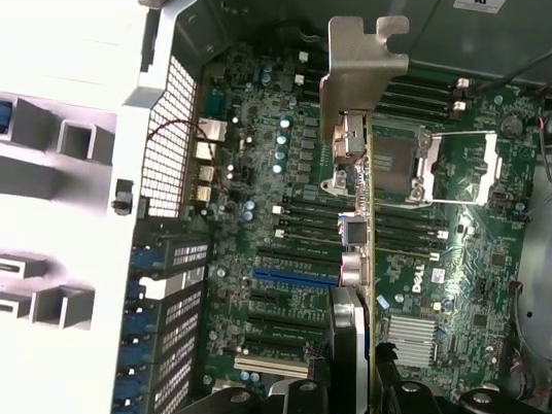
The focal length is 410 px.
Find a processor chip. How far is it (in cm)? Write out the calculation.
Pixel: (394, 153)
Opposite edges: (389, 192), (395, 138)
Size in pixels = √((395 - 389)² + (192 - 138)²) = 54 px
Physical size ≈ 5.0 cm
Depth = focal length × physical size / size in pixels = 410 × 5.0 / 54 = 38.0 cm
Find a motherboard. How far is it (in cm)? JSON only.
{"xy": [271, 193], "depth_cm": 36.9}
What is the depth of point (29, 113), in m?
0.353
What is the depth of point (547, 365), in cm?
38.5
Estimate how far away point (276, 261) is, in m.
0.370
